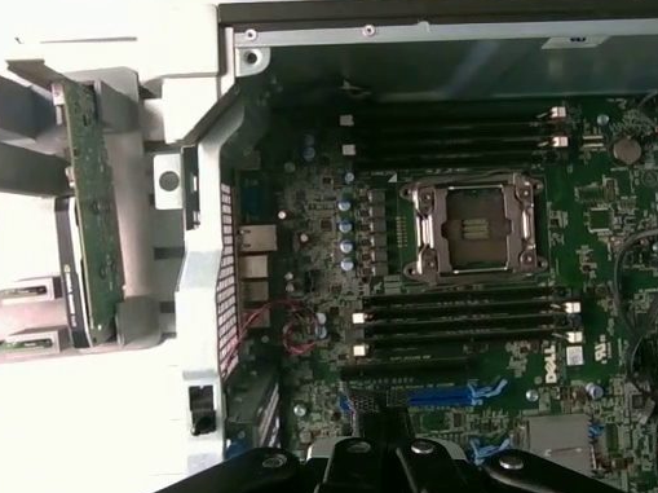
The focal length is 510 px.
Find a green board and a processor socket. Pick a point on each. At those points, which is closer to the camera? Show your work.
Green board: at (96, 223), depth ≈ 31.6 cm
Processor socket: at (477, 225), depth ≈ 36.1 cm
Comparison: 31.6 < 36.1
Closer to the camera: green board
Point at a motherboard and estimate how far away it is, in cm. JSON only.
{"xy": [587, 210], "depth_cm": 36.6}
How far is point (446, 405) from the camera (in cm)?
36.0
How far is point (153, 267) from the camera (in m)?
0.374
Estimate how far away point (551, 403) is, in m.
0.362
